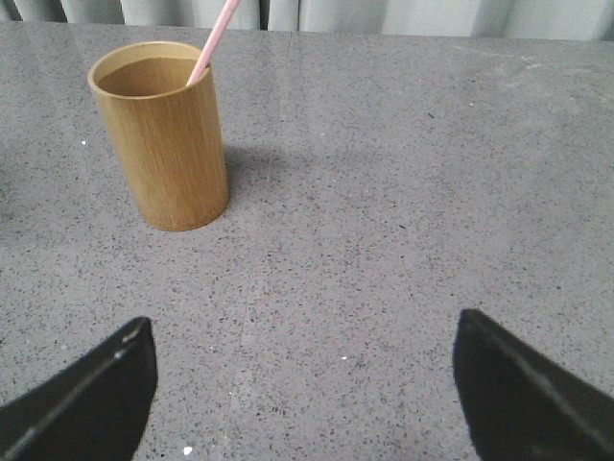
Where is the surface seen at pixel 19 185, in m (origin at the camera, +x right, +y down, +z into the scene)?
(-0.259, -0.031, 0.434)

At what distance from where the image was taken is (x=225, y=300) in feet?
1.15

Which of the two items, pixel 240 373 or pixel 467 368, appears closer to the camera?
pixel 467 368

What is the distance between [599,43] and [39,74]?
28.06 inches

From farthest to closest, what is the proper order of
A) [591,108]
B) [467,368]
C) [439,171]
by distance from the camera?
[591,108] > [439,171] > [467,368]

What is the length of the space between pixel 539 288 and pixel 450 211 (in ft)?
0.31

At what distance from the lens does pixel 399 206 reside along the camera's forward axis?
0.42m

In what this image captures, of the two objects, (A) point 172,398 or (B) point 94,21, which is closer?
(A) point 172,398

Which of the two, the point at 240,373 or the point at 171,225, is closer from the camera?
the point at 240,373

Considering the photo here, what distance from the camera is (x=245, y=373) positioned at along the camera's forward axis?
31.1cm

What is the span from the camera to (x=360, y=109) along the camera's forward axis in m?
0.53

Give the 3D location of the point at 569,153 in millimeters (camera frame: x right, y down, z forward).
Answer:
(263, -66, 473)

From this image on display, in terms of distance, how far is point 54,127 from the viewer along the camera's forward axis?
19.53 inches

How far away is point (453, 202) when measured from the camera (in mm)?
424

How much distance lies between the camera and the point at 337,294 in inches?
13.96

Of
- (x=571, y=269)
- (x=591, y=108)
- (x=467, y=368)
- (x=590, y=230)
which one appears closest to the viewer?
(x=467, y=368)

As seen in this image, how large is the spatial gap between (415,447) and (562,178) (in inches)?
11.74

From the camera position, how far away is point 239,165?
457 millimetres

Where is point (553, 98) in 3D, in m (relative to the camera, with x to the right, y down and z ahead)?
(0.283, -0.137, 0.542)

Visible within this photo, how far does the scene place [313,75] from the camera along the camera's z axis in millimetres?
573

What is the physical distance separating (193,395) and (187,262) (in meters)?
0.11

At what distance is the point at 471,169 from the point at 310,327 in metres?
0.23

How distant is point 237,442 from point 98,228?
0.710 feet
